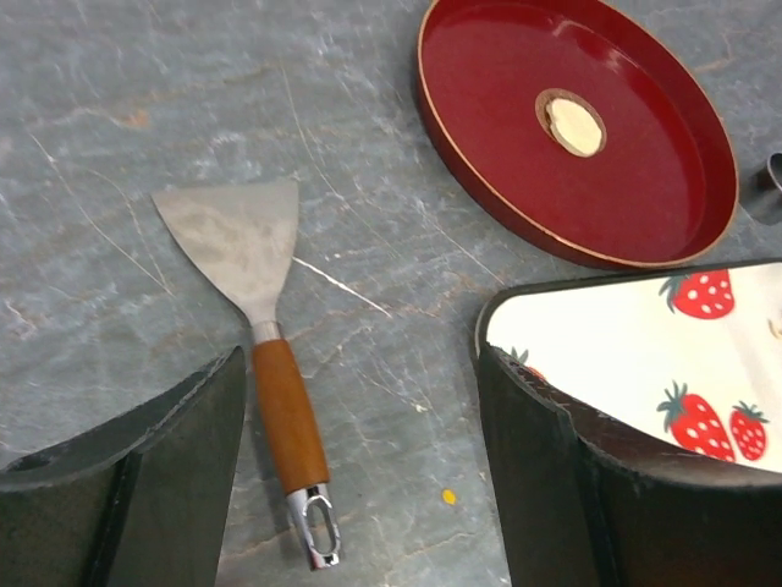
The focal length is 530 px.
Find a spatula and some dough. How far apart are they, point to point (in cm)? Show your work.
Spatula: at (231, 223), depth ≈ 31.7 cm
Dough: at (577, 131), depth ≈ 44.1 cm
Offset in the image plane ≈ 27.3 cm
Depth offset = 44.1 - 31.7 = 12.4 cm
Distance = √(offset in the image plane² + depth offset²) = √(27.3² + 12.4²) = 30.0 cm
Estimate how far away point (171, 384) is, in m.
0.272
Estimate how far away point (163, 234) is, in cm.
30.4
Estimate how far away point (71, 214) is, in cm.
29.3
